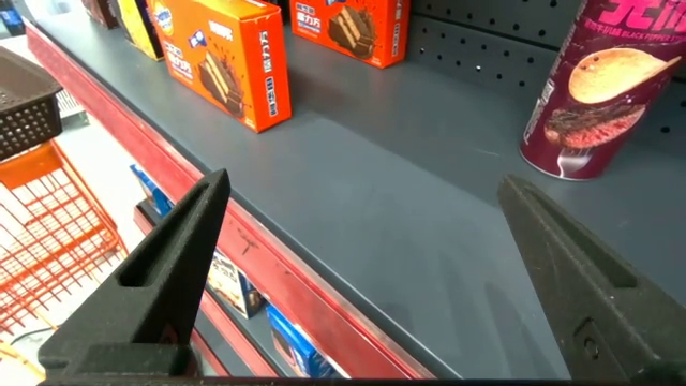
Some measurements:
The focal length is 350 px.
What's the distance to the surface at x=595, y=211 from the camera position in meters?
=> About 0.255 m
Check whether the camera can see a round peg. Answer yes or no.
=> No
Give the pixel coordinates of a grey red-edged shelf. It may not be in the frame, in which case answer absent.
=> x=407, y=214
